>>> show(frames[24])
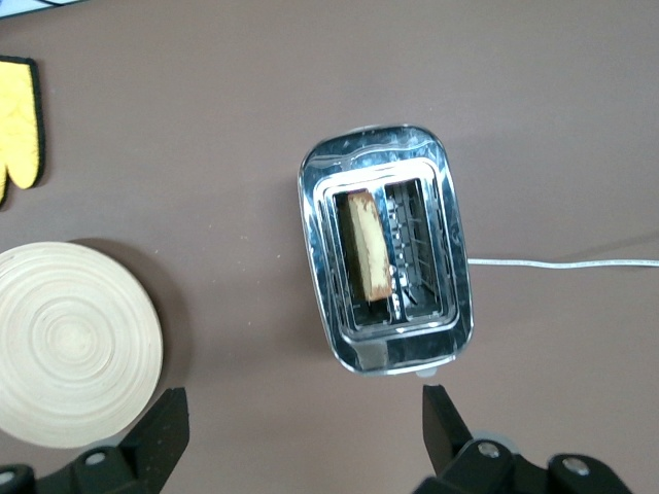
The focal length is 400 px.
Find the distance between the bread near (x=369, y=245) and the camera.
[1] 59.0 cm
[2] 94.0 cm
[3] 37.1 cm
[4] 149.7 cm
[3] 37.1 cm
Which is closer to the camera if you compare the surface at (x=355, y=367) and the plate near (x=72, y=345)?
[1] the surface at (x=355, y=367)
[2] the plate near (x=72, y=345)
[1] the surface at (x=355, y=367)
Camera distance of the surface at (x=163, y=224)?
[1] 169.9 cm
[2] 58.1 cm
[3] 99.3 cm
[2] 58.1 cm
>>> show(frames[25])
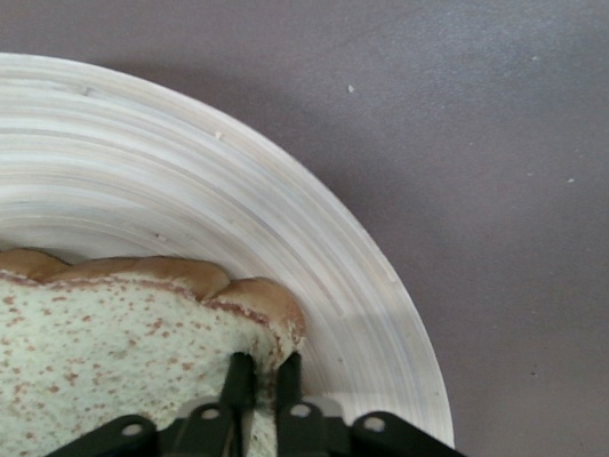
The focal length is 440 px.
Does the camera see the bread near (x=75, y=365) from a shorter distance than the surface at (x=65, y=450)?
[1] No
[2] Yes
[1] No
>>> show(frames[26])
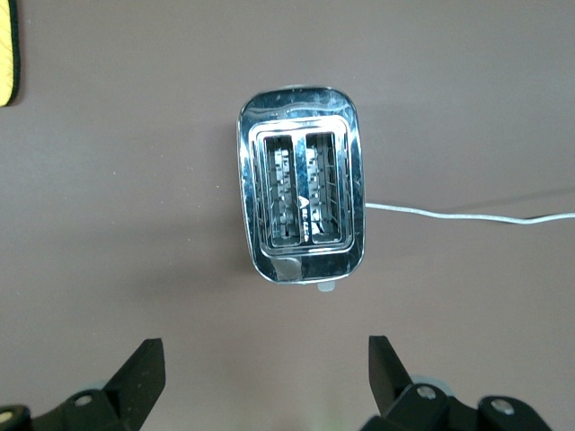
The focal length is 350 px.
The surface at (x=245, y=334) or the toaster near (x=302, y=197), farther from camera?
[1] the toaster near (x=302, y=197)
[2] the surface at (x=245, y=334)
[2] the surface at (x=245, y=334)
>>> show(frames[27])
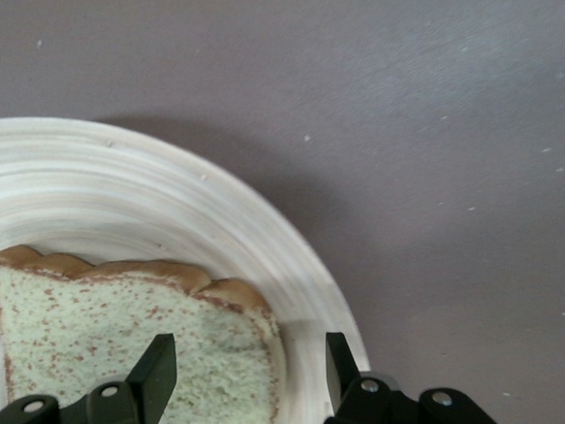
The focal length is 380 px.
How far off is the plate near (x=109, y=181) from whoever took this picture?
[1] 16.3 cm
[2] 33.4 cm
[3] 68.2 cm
[1] 16.3 cm
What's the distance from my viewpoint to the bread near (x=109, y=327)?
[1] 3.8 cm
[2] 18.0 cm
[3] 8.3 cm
[2] 18.0 cm
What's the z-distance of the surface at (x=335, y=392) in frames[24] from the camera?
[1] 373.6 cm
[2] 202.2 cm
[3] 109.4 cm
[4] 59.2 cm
[4] 59.2 cm
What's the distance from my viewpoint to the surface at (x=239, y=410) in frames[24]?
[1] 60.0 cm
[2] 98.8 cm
[1] 60.0 cm
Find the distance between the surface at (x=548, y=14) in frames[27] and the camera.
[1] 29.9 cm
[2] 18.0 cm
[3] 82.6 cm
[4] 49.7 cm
[2] 18.0 cm
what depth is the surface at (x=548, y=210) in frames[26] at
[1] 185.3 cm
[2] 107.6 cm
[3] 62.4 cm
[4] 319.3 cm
[3] 62.4 cm
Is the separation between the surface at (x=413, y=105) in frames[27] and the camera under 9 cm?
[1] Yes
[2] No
[2] No
